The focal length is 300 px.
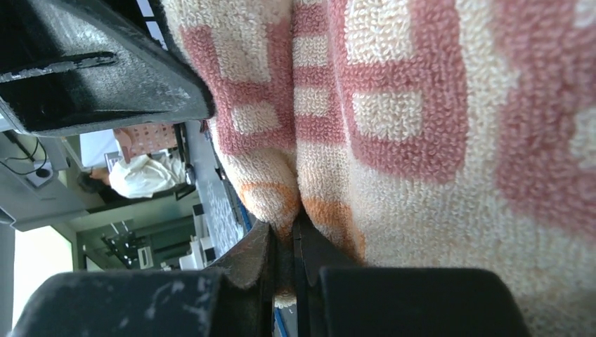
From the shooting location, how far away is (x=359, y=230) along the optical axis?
97mm

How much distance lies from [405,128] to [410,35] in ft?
0.068

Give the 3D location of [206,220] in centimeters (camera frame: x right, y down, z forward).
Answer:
(-23.1, 12.6, 76.2)

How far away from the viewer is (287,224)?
0.119 m

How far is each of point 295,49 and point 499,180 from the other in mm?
72

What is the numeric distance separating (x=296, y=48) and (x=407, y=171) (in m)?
0.055

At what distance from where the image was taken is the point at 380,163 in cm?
8.1

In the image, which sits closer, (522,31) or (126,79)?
(522,31)

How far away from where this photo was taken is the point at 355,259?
99 mm

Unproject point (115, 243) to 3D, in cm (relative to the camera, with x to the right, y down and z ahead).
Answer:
(-252.5, 100.6, 416.1)

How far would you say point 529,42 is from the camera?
0.173ft

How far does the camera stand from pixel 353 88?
0.264 ft

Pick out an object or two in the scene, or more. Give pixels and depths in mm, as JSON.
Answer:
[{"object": "cloth", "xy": [422, 105], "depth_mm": 69}]

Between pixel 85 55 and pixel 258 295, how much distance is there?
10.3 cm

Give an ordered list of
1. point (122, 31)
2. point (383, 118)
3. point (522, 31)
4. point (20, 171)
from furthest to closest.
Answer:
point (20, 171) > point (122, 31) > point (383, 118) > point (522, 31)

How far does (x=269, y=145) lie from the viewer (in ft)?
0.371

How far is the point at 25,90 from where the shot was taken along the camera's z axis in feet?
0.383

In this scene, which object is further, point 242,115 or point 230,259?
point 242,115
